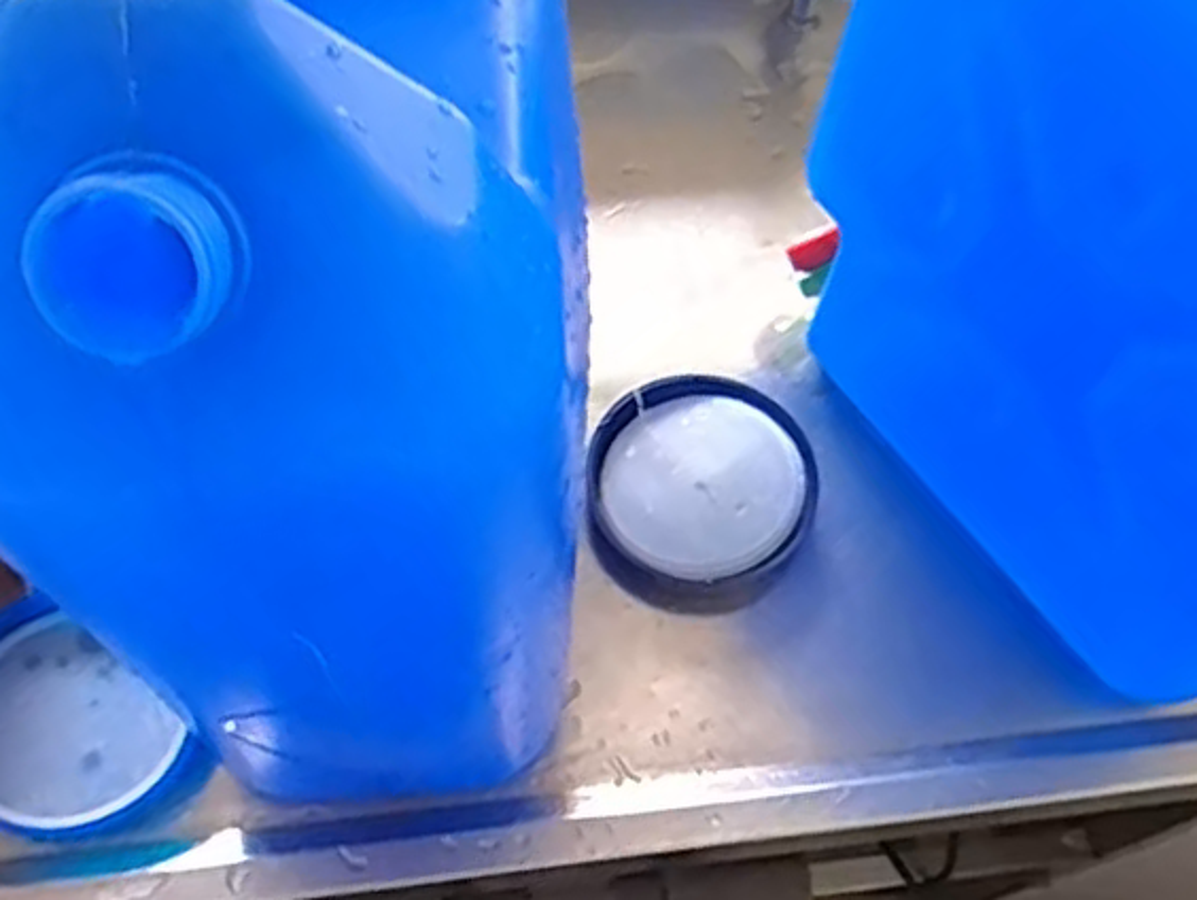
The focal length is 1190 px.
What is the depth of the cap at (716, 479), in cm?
65.1
